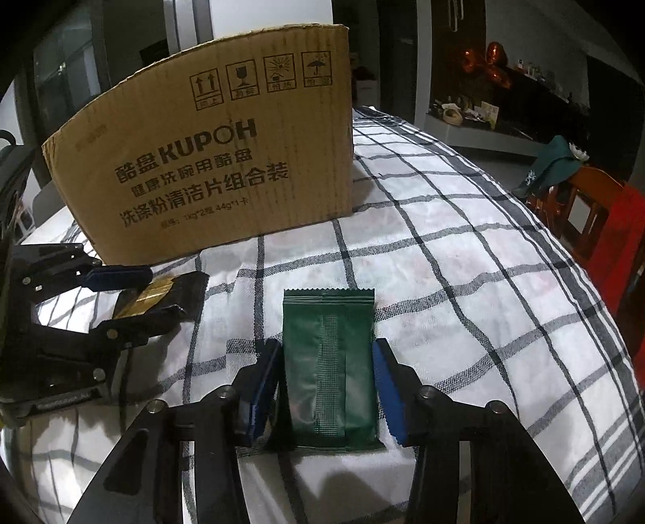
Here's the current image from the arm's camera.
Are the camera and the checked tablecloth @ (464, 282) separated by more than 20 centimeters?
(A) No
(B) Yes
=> A
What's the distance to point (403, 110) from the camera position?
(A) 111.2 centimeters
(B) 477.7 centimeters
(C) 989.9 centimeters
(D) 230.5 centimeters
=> D
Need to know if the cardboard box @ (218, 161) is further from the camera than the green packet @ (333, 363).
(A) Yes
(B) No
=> A
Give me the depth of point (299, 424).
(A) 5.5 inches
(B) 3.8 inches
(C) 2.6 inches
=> B
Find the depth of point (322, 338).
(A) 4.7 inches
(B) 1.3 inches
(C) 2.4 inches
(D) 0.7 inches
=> A
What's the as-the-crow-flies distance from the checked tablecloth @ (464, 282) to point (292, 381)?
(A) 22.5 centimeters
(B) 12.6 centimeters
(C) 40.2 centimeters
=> B
